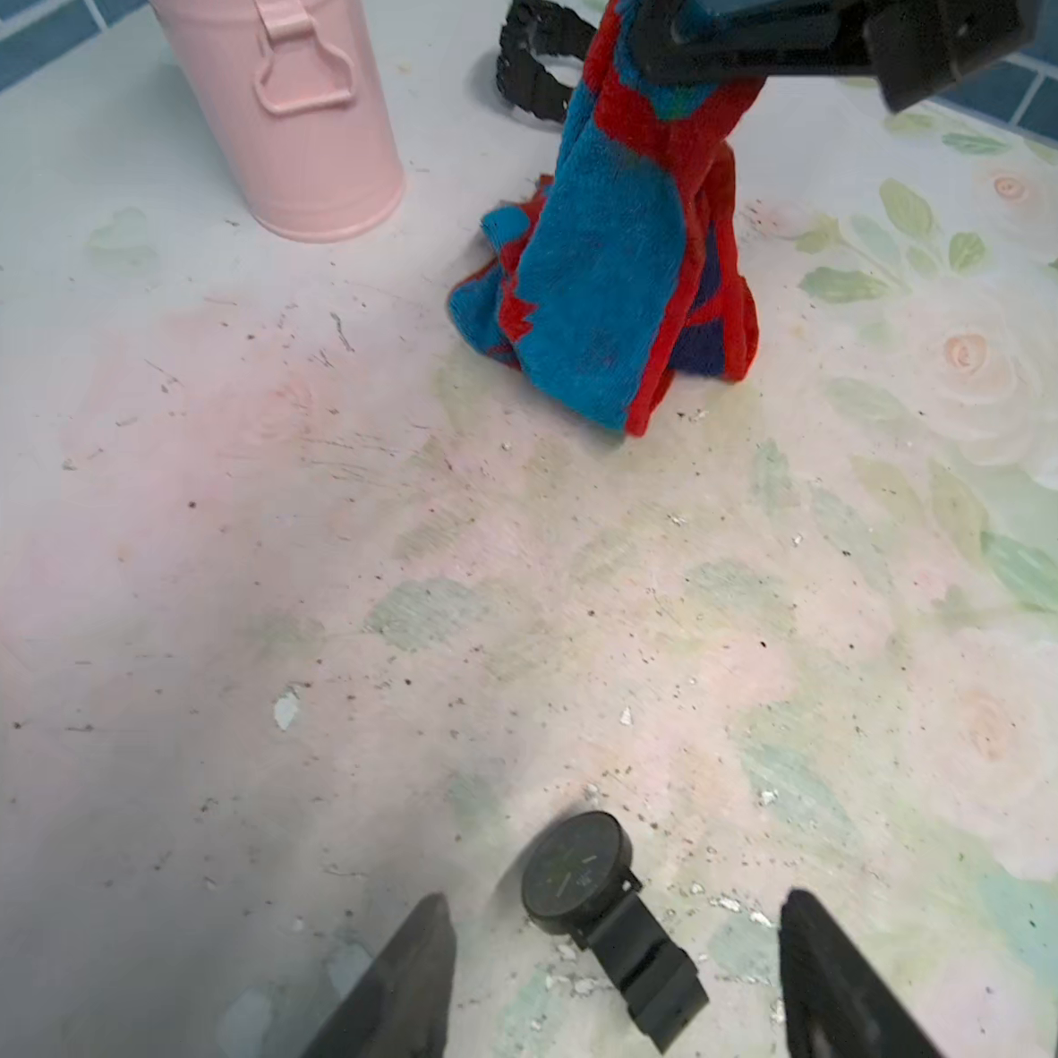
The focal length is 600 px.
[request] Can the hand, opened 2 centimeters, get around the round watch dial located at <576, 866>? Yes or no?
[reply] No
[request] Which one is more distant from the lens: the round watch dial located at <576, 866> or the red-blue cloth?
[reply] The red-blue cloth
